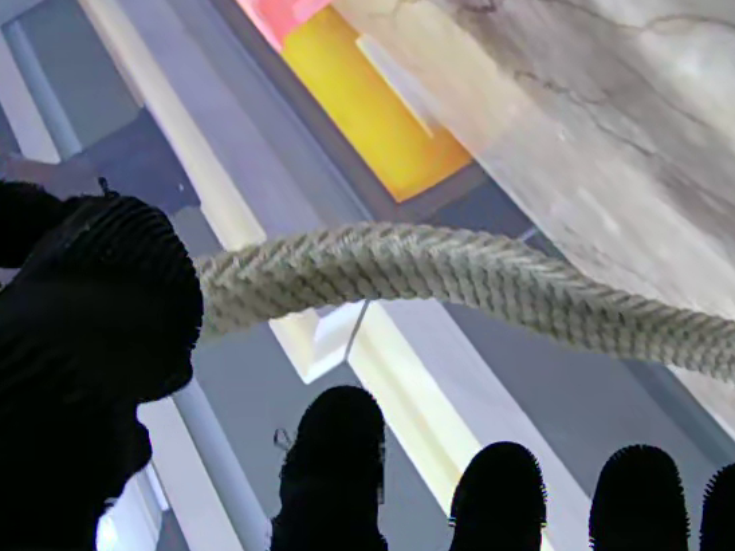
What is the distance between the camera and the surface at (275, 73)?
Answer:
60.8 centimeters
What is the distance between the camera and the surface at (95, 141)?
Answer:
62.2 centimeters
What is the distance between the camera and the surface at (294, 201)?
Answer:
53.6 centimeters
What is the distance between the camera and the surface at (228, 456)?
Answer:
45.4 centimeters
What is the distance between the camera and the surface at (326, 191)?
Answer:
53.7 centimeters
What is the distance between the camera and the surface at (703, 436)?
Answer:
39.3 centimeters
